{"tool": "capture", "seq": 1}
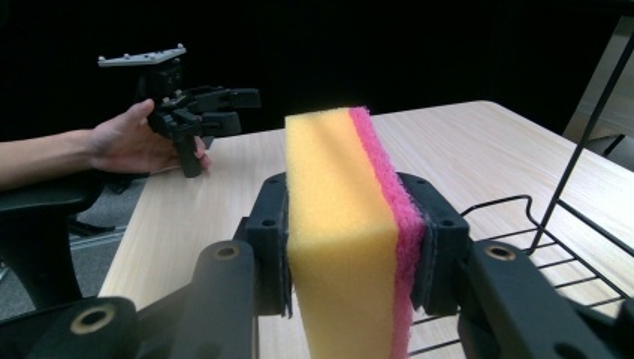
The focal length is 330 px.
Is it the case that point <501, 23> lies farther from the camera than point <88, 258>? Nope
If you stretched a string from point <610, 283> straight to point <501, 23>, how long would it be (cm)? 82.2 centimetres
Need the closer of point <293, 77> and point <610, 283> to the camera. Point <610, 283>
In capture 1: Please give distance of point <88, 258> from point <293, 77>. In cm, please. 108.4 centimetres
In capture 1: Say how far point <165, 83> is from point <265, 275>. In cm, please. 36.3 centimetres
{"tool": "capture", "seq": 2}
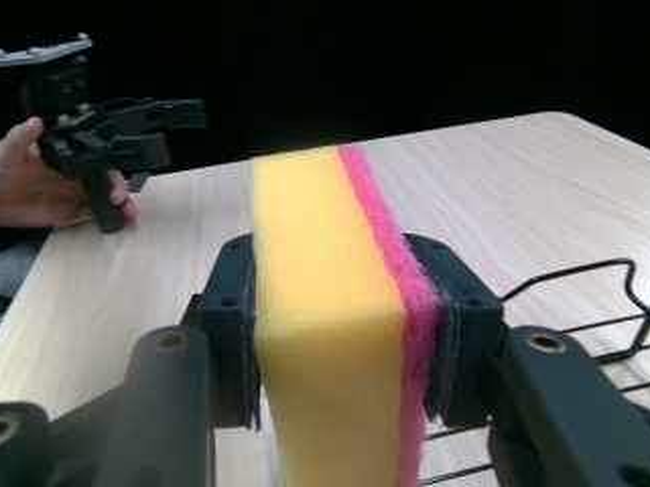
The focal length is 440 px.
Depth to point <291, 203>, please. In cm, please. 8.7 centimetres
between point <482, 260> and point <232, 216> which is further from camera Point <232, 216>
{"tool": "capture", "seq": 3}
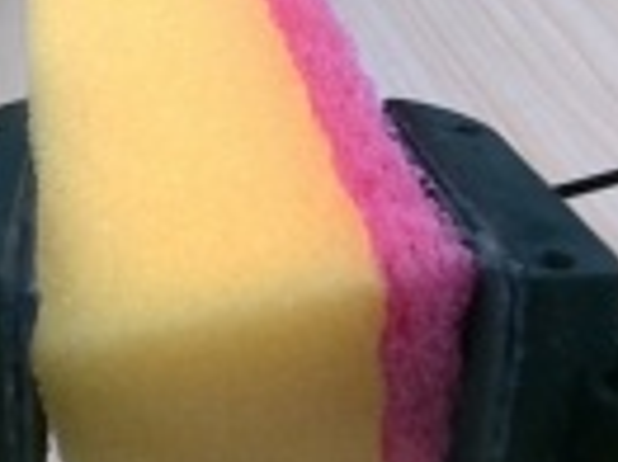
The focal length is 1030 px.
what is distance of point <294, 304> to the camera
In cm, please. 6.6 centimetres
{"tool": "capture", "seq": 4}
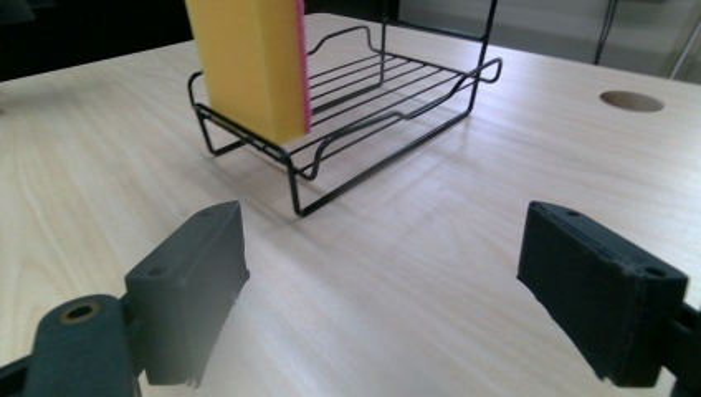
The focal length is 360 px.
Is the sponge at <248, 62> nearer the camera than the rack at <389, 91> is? Yep
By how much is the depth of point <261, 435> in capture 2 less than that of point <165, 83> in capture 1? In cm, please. 14.8 centimetres
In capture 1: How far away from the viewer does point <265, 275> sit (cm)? 7.5 centimetres
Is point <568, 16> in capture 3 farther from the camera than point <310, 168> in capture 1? Yep
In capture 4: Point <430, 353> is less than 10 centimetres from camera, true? Nope
